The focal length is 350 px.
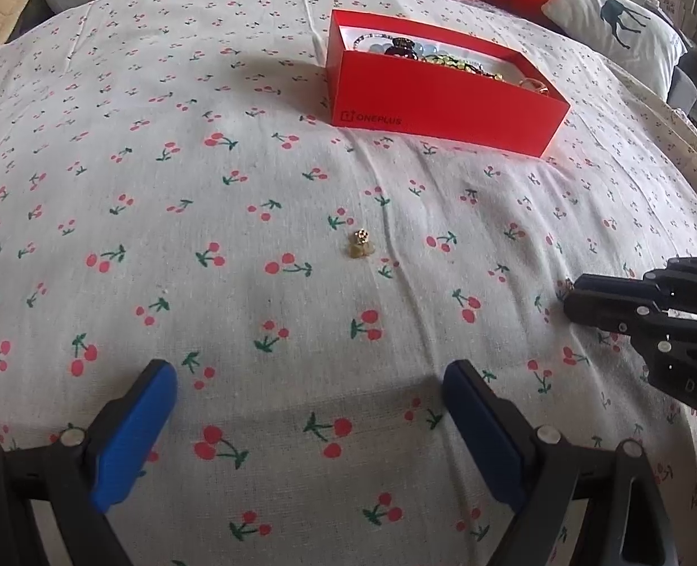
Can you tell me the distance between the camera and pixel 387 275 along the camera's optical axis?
0.473ft

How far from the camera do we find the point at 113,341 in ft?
0.348

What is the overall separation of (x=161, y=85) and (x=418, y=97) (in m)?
0.190

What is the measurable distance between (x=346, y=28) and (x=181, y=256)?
218mm

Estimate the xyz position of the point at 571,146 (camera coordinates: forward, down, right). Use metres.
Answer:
(0.260, -0.124, 0.215)

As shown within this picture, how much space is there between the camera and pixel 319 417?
0.106m

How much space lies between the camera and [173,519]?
77mm

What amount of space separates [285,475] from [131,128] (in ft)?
0.680

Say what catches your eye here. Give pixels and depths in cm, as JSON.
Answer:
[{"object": "red box", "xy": [445, 102], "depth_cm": 19.8}, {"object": "cherry-print cloth", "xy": [265, 169], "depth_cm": 16.4}, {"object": "small gold charm", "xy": [360, 244], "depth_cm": 15.1}]

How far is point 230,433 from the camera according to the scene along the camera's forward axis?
9.8cm

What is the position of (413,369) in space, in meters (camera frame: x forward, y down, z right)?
(0.121, 0.031, 0.024)

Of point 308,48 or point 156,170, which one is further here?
point 308,48

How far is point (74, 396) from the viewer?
91 mm

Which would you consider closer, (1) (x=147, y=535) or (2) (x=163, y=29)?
(1) (x=147, y=535)

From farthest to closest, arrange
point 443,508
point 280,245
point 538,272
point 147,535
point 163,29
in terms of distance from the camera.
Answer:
point 163,29
point 538,272
point 280,245
point 443,508
point 147,535

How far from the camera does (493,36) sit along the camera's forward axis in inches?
15.11

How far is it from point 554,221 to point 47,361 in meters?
0.274

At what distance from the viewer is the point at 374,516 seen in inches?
3.49
